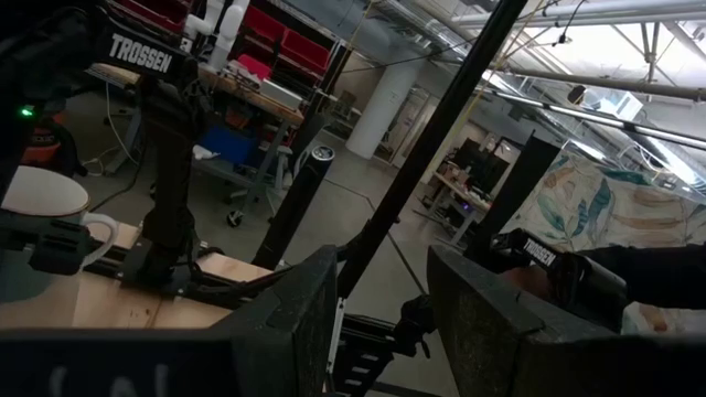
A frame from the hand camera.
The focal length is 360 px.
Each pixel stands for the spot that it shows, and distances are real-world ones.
The distance from the spot at pixel (364, 318) to the spot at pixel (436, 369) is 69.2 inches.
From where the picture was taken, the spot at pixel (237, 63) is about 109.9 inches away.
In this image, the depth of the spot at pixel (402, 251) is roughly 159.9 inches.
Between the spot at pixel (345, 372) and the spot at pixel (436, 369), the one more in the foreground is the spot at pixel (345, 372).
Comparing how far the spot at pixel (292, 303) and the spot at pixel (364, 318) are from the camera, the nearer is the spot at pixel (292, 303).
The spot at pixel (525, 349) lies at a distance from the spot at pixel (237, 63) of about 122.1 inches.
The distance between the lens and the spot at pixel (525, 349) is 2.3 inches.
